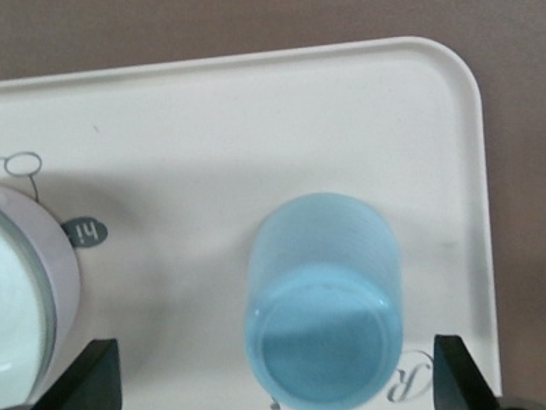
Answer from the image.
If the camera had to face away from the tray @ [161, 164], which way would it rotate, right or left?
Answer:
Right
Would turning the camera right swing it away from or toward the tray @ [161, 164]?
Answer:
Away from
